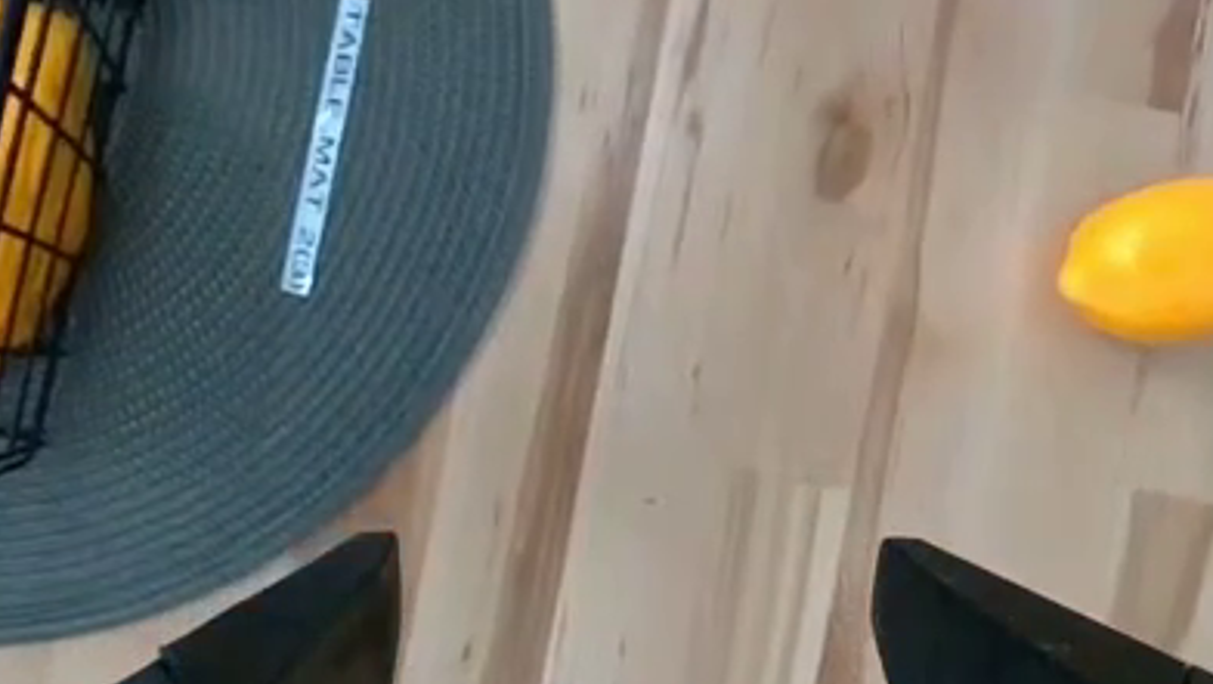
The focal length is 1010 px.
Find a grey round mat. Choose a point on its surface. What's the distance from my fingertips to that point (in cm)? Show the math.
Where the fingertips would meet: pixel (660, 586), depth ≈ 11.0 cm
Grey round mat: pixel (314, 249), depth ≈ 31.8 cm
Ahead = object depth - fingertip depth = 31.8 - 11.0 = 20.8 cm
Right of the fingertips ≈ -9.0 cm
Down from the fingertips ≈ -7.0 cm
Distance = √(ahead² + right² + down²) = √(20.8² + (-9.0)² + (-7.0)²) = 23.7 cm
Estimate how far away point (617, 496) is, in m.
0.32
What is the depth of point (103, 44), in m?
0.30
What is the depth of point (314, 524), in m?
0.32
